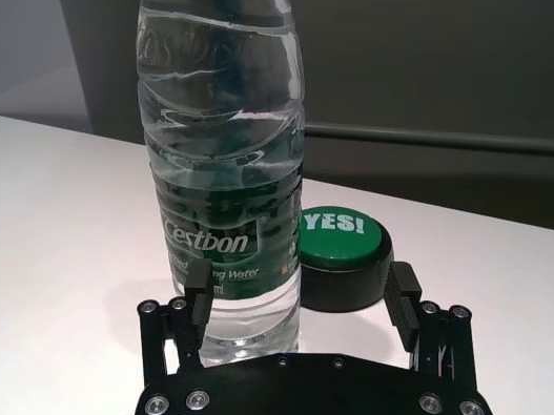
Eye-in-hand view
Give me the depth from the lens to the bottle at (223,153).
146 millimeters

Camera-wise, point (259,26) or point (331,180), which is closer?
point (259,26)

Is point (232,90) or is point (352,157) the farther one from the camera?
point (352,157)

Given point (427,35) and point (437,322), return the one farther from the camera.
point (427,35)

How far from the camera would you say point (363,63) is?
769 millimeters

